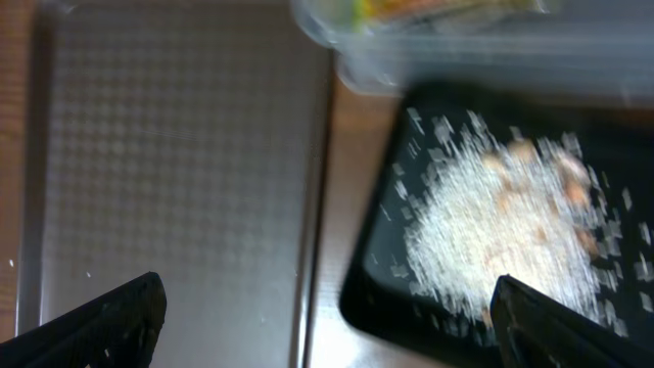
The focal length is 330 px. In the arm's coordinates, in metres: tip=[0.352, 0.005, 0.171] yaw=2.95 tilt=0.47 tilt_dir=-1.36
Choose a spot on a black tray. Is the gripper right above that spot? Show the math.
Black tray: at (399, 316)
Going straight down, the gripper lands at: (367, 225)
Gap right in the image ~ 0.027 m
Gap up in the image ~ -0.074 m
Image right, in the arm's axes = (cos(yaw), sin(yaw)) = (cos(2.95), sin(2.95)) = (-0.982, 0.190)
Image up, in the arm's axes = (-sin(yaw), cos(yaw)) = (-0.190, -0.982)
Move = gap right * image right + gap up * image up = 0.027 * (-0.982, 0.190) + (-0.074) * (-0.190, -0.982) = (-0.012, 0.078) m
New position = tip + move = (0.352, 0.005) + (-0.012, 0.078) = (0.340, 0.083) m
Distance to move = sqrt((-0.012)**2 + 0.078**2) = 0.079 m
Lined up (within 0.02 m)? 0.079 >= 0.02, so no
